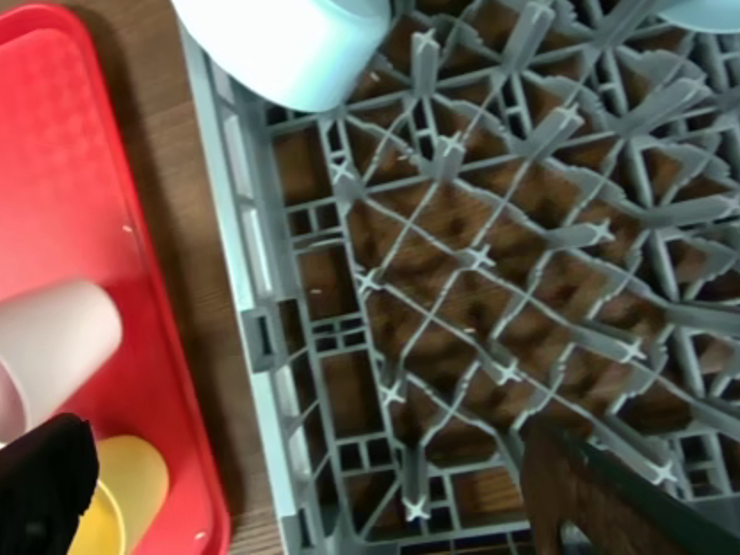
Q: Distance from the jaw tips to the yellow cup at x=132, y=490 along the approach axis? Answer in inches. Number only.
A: 6.4
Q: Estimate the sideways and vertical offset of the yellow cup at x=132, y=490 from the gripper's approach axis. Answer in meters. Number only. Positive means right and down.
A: -0.096, 0.194
